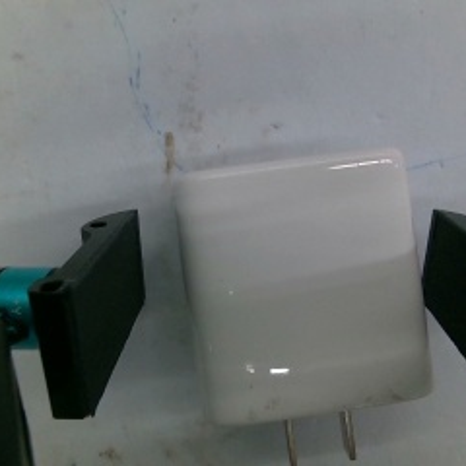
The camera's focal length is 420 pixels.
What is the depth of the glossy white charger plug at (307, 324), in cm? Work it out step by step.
True span ≈ 4.8 cm
Endpoints: (288, 162), (318, 413)
Span in the image = √((318 - 288)² + (413 - 162)²) = 253 px
Depth = focal length × true span / span in the image = 420 × 4.8 / 253 = 8.0 cm
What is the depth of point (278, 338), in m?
0.079
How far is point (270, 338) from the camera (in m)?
0.079
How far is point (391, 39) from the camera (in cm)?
10.7
